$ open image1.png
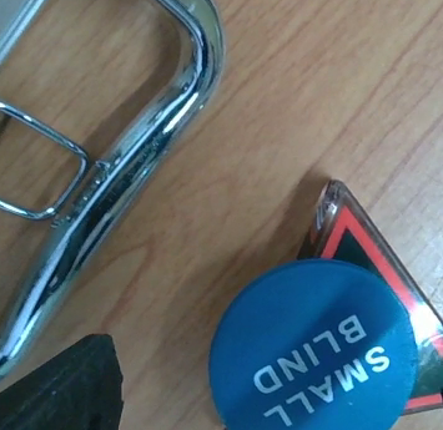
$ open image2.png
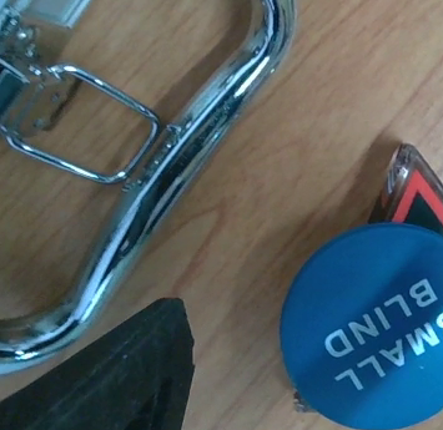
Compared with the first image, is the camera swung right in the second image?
no
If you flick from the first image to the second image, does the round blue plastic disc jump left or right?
right
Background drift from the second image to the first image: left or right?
left
